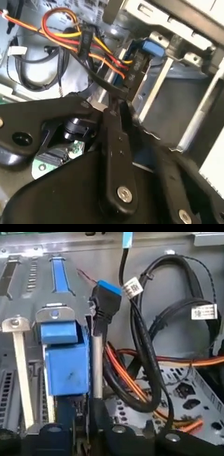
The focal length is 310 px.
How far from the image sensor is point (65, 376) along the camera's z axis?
0.506ft

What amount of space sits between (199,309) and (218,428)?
105mm

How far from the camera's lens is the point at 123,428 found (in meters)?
0.123

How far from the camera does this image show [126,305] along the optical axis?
31.1 cm

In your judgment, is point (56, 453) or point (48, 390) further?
point (48, 390)

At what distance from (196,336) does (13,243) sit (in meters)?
0.209

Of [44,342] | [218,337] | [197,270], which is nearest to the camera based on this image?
[44,342]

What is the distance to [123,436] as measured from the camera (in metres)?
0.115

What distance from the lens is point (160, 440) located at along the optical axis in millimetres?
113

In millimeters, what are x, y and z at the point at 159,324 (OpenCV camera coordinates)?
(44, -19, 302)

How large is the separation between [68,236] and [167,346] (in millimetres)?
156

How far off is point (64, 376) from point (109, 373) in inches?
3.07

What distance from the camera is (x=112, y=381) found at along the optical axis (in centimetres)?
22.9

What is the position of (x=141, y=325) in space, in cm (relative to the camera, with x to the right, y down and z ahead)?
(2.4, -1.6, 27.5)

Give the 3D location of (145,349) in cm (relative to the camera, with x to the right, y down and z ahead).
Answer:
(2.8, 0.4, 27.4)

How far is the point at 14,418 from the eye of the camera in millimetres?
246

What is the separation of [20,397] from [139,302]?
135mm

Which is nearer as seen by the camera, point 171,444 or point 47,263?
point 171,444

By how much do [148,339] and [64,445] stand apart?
0.171 m

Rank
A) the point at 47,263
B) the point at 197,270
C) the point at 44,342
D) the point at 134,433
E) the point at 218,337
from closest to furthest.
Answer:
the point at 134,433
the point at 44,342
the point at 47,263
the point at 218,337
the point at 197,270

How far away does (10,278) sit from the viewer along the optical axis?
201mm

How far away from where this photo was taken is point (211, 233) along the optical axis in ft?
0.953

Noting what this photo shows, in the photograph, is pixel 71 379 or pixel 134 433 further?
pixel 71 379
